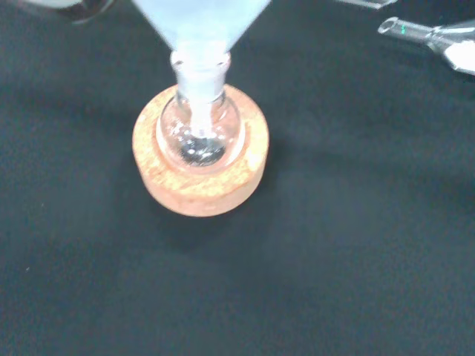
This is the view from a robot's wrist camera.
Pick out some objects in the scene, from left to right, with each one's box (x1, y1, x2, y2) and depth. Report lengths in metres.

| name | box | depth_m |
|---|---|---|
| round glass flask | [157, 52, 245, 174] | 0.242 |
| clear glass object | [378, 17, 475, 76] | 0.321 |

